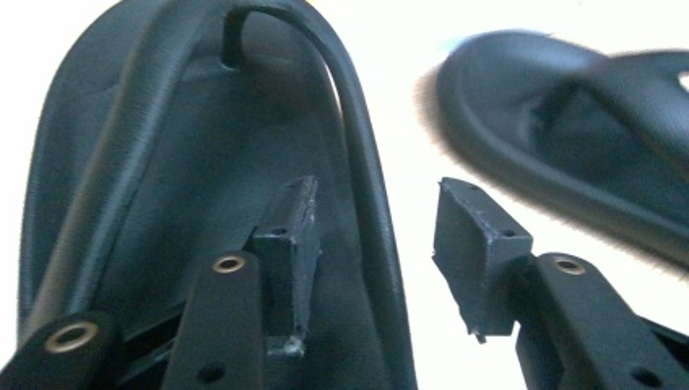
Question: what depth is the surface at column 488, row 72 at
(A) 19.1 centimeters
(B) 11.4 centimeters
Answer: (A) 19.1 centimeters

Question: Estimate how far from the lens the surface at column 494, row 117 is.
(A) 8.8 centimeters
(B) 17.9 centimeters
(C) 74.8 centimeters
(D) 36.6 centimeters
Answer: (B) 17.9 centimeters

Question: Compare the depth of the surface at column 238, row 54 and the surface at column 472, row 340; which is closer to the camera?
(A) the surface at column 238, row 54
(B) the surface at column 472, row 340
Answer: (B) the surface at column 472, row 340

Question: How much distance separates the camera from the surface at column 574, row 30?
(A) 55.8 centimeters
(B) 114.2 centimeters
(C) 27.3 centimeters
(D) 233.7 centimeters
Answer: (C) 27.3 centimeters

